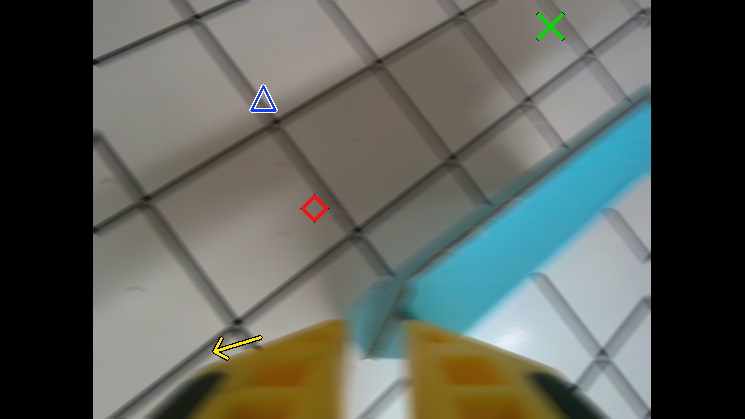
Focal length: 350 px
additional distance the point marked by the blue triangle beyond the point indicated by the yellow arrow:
0.040 m
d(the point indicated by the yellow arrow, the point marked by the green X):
0.406 m
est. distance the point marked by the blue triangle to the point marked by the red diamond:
0.091 m
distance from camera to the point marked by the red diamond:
0.247 m
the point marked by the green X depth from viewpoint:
0.338 m
